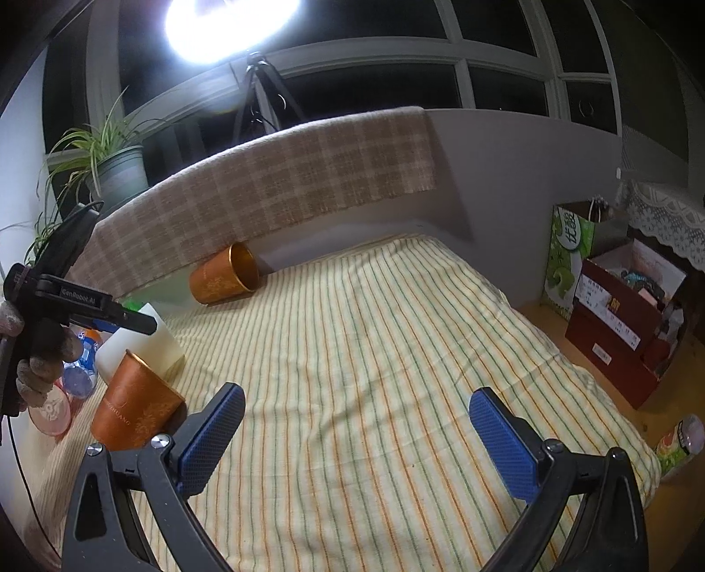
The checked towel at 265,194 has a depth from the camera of 32.1 cm.
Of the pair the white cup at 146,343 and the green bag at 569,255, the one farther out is the green bag.
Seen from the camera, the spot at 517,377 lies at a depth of 16.3 cm.
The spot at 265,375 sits 21.9 cm from the camera.
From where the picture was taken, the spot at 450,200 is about 39.0 cm away.
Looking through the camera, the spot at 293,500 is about 12.8 cm away.
